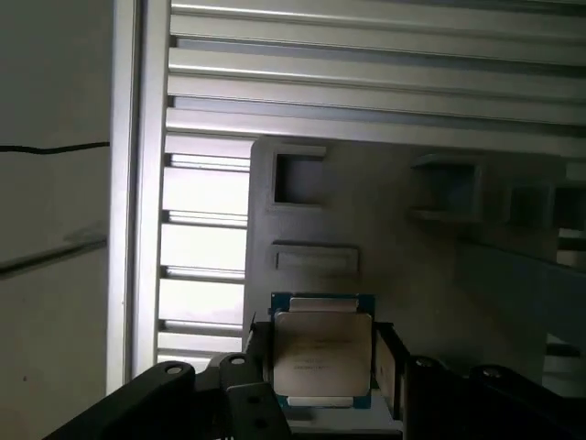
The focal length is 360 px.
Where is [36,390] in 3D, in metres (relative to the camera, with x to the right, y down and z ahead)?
(-0.830, 0.533, 1.153)

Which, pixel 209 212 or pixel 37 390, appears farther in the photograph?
pixel 37 390

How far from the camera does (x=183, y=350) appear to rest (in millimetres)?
264

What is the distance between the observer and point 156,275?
0.259 m

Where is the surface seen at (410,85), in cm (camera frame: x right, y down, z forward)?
(8.0, -9.5, 24.7)

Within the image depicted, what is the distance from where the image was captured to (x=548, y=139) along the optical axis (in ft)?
0.817

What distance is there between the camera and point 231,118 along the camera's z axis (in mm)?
248

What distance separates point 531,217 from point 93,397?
53.05 inches

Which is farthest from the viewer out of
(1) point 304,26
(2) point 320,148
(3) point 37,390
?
(3) point 37,390

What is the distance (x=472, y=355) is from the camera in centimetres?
25.8

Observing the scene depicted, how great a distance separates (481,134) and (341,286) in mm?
143

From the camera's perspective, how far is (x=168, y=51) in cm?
24.4

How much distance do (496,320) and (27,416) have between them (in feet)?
4.818

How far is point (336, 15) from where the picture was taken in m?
0.242

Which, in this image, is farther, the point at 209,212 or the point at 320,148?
the point at 209,212

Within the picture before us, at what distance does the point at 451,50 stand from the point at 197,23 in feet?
0.569

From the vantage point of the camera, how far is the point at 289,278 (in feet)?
0.820

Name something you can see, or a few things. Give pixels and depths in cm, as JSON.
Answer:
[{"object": "cpu", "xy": [322, 362], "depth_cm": 15.6}]
